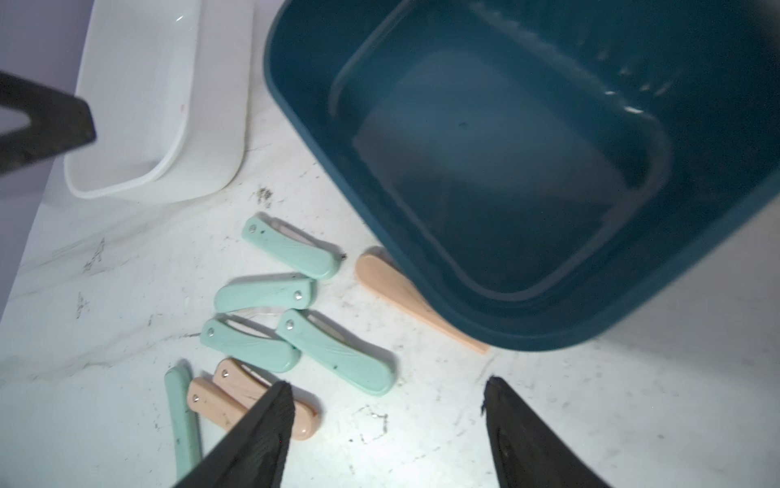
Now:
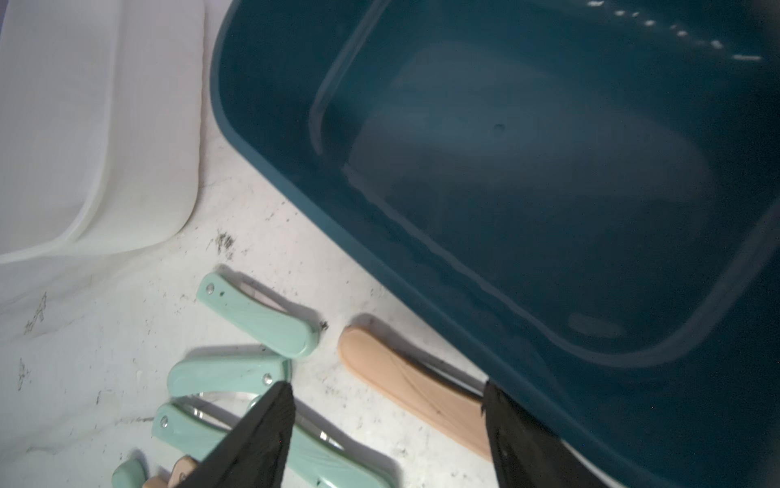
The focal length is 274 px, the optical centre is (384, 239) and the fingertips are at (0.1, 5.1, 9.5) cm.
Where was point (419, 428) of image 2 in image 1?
[414, 329]
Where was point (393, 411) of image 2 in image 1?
[394, 317]
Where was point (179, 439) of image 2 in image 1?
[223, 344]
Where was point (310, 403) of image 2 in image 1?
[330, 315]
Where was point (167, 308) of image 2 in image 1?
[213, 247]
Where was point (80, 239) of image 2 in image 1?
[157, 181]
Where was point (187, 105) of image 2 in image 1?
[238, 84]
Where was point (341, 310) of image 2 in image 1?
[357, 245]
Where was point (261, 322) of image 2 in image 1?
[293, 253]
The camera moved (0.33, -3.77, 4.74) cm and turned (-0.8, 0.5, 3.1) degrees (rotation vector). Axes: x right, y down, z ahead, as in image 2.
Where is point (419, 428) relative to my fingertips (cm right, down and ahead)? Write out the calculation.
Same point in image 1: (414, 329)
Lens distortion: small
Corrected for the turn = (414, 329) rotated by (0.8, -0.5, -3.1) degrees = (416, 323)
Disparity in y = 323 - 428 = -105 px
Pixels from centre = 323 - 239 = 84 px
Depth = (focal length · move down - pixels from centre · move ahead) / disparity = (274 · (-3.77) - 84 · 4.74) / (-105) = (-1032.98 - 398.16) / (-105) = -1431.14 / (-105) = 13.6 cm
Right of the camera ≈ 1.7 cm
Down from the camera ≈ 8.7 cm
Offset = (right, down, depth) - fingertips = (1.7, 8.7, 13.6) - (0.1, 5.1, 9.5) = (1.6, 3.6, 4.1) cm
Between the fingers? no
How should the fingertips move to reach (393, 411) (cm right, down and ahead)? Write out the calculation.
Same point in image 1: (394, 317)
Lens distortion: small
Corrected for the turn = (394, 317) rotated by (0.8, -0.5, -3.1) degrees = (396, 312)
Disparity in y = 312 - 411 = -99 px
Pixels from centre = 312 - 239 = 73 px
Depth = (focal length · move down - pixels from centre · move ahead) / disparity = (274 · (-3.77) - 73 · 4.74) / (-99) = (-1032.98 - 346.02) / (-99) = -1379 / (-99) = 13.9 cm
Right of the camera ≈ 0.4 cm
Down from the camera ≈ 8.1 cm
Offset = (right, down, depth) - fingertips = (0.4, 8.1, 13.9) - (0.1, 5.1, 9.5) = (0.3, 3.0, 4.4) cm
Between the fingers? no
